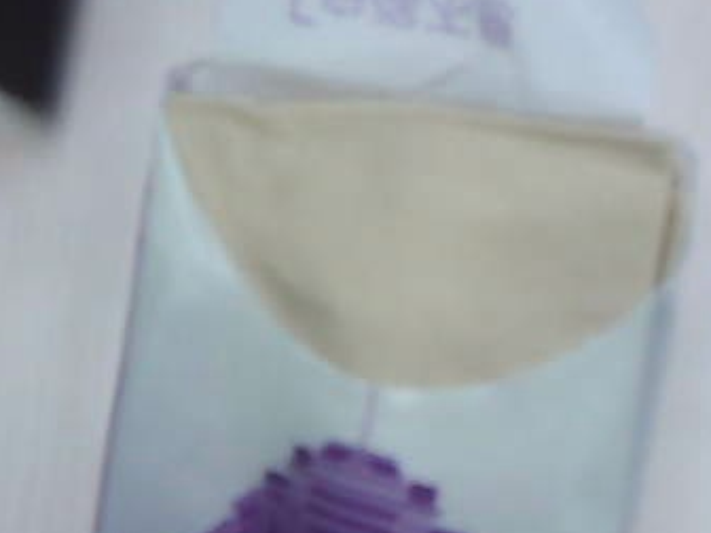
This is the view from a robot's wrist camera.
- Of the two, the spot at [690, 45] and the beige tissue near [430, 256], which one is farther back?
- Checking the spot at [690, 45] against the beige tissue near [430, 256], the farther from the camera turns out to be the spot at [690, 45].
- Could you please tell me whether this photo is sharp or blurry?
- The photo is quite blurry, with soft edges and little fine detail.
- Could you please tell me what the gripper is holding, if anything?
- Nothing that can be seen
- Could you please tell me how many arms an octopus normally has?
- An octopus normally has eight arms.
- For the spot at [77, 491] and the spot at [335, 174], whose distance to the camera is larger?
- Between the spot at [77, 491] and the spot at [335, 174], the more distant from the lens is the spot at [77, 491].
- how far away is the spot at [513, 529] from the camera in this shot
(in centimeters)
- From the viewpoint of this photo, the spot at [513, 529] is 8.2 cm away.
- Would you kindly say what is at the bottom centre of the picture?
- A purple shape with stepped edges
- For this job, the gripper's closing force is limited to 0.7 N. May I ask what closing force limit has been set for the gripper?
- 0.7 N
